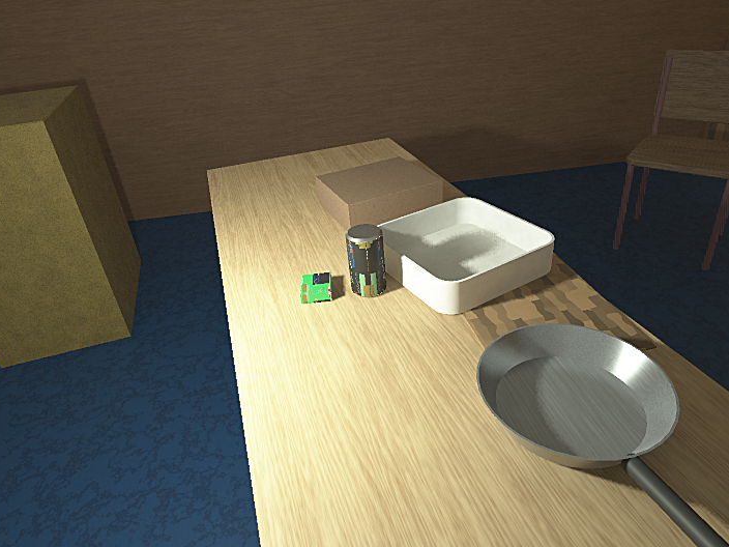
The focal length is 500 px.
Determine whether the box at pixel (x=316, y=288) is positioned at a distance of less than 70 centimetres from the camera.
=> Nope
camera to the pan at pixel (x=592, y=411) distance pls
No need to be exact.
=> From where the picture was taken, the pan at pixel (x=592, y=411) is about 65 centimetres away.
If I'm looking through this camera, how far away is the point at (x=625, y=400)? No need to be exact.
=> The point at (x=625, y=400) appears at a camera distance of 66 centimetres.
